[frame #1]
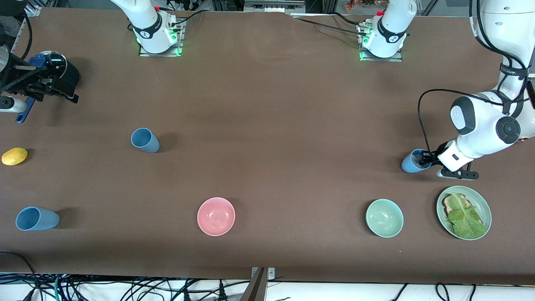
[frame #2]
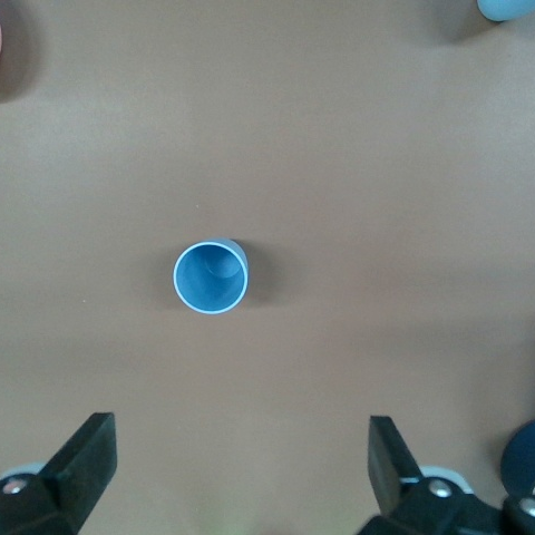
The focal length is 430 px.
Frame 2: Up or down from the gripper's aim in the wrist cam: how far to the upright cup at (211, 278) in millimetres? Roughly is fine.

Up 5 millimetres.

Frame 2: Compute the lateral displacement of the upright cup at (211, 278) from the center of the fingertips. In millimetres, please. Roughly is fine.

Left 65 millimetres.

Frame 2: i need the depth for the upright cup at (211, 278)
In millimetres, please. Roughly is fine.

About 539 millimetres.

